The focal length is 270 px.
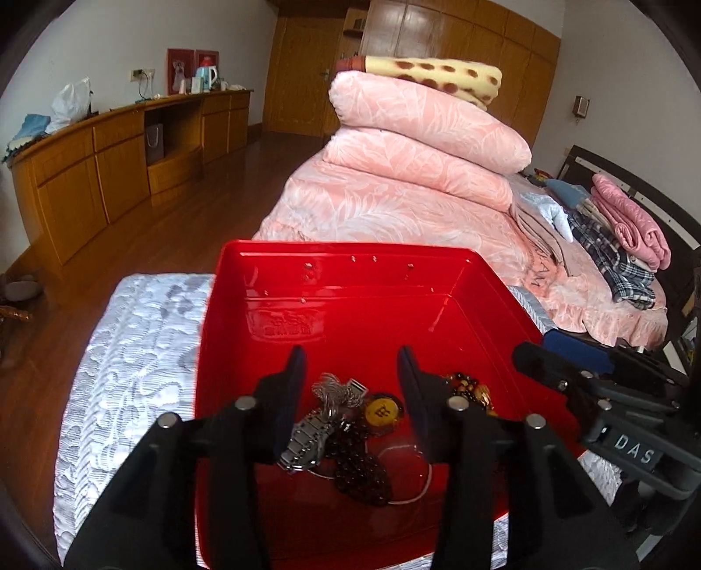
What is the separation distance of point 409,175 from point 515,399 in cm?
69.3

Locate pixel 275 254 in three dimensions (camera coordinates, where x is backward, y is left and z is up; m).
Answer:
(-0.219, 0.065, 0.028)

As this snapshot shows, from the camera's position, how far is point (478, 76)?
22.32 inches

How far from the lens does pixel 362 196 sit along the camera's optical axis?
64.1 centimetres

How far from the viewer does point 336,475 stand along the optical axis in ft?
0.450

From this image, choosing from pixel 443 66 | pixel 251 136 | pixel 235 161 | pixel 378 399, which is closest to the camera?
pixel 378 399

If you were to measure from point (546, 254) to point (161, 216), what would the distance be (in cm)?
173.6

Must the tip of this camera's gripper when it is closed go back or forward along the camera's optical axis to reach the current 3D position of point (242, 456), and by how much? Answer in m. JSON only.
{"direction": "back", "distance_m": 0.075}

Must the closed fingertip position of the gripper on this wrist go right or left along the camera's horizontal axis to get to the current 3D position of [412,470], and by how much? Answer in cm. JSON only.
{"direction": "right", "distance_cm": 4.1}

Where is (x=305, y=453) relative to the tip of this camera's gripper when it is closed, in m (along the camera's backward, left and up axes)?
(-0.006, 0.028, -0.063)

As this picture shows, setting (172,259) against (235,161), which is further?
(235,161)

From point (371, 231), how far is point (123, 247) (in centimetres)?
117.4

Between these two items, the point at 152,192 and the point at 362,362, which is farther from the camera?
the point at 152,192

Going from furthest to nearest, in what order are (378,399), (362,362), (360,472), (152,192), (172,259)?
(152,192)
(172,259)
(362,362)
(378,399)
(360,472)

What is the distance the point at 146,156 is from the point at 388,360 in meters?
1.709

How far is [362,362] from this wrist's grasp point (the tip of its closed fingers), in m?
0.094

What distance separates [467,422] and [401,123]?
773 mm

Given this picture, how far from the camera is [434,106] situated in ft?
1.976

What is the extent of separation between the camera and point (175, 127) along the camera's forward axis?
4.640ft

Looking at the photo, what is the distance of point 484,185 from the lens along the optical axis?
73.0 centimetres

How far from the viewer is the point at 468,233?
0.632 metres

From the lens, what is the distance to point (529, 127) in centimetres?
232.6

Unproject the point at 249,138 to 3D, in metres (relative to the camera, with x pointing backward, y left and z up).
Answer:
(-2.729, 1.242, 1.804)

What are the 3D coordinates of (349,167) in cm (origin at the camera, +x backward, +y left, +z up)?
(-74.9, 1.0, 36.0)

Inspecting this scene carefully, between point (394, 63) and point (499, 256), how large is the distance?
0.642 m

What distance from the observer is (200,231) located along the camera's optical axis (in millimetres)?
1147
